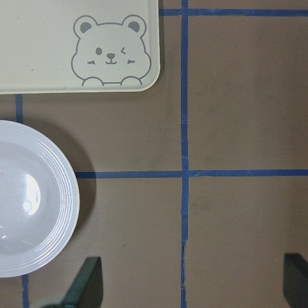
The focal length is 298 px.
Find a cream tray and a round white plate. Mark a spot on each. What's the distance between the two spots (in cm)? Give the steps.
Cream tray: at (26, 46), depth ≈ 43.3 cm
Round white plate: at (13, 198), depth ≈ 44.9 cm
Gap in the image plane ≈ 22.6 cm
Depth gap = 44.9 - 43.3 = 1.6 cm
Straight-line distance = √(gap in the image plane² + depth gap²) = √(22.6² + 1.6²) = 22.7 cm
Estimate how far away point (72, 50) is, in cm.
43.6
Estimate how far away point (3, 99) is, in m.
0.441
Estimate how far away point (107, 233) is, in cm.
46.6
